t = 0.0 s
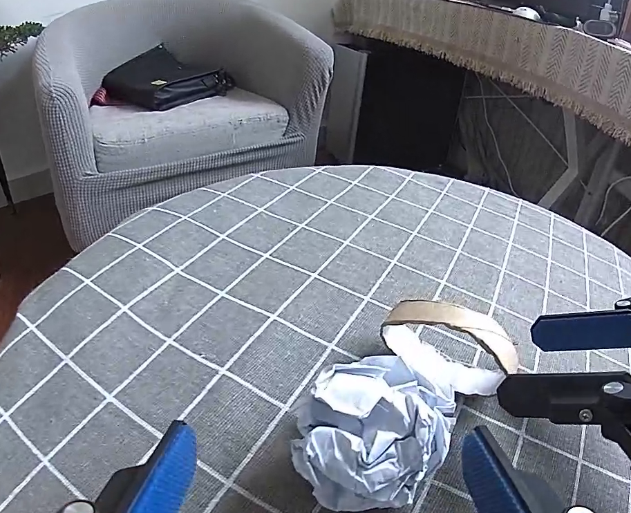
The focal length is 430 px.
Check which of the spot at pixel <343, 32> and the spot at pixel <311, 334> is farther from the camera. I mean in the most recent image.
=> spot at pixel <343, 32>
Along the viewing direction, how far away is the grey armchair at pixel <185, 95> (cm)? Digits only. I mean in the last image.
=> 102.1
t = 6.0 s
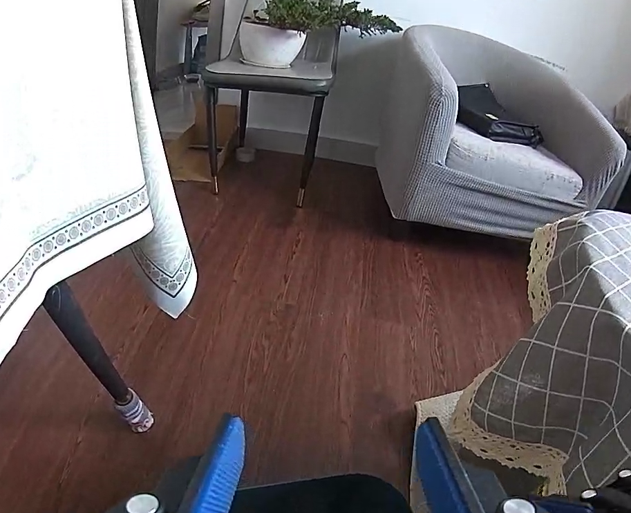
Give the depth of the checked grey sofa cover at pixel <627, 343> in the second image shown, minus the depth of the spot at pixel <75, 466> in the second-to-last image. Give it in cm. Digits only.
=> 12.0
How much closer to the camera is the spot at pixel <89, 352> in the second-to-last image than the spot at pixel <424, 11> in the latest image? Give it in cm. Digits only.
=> 124.7
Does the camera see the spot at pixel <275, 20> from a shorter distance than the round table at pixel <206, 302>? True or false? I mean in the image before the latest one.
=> false
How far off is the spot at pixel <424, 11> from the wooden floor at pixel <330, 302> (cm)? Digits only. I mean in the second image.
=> 120.5
